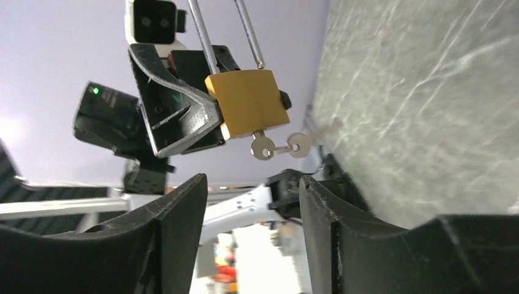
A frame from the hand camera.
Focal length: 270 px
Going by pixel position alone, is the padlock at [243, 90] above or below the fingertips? Above
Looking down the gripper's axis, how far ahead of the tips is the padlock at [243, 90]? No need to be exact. Roughly 67mm
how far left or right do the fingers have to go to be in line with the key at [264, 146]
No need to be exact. 5mm right
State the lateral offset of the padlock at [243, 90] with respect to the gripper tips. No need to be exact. 9mm left
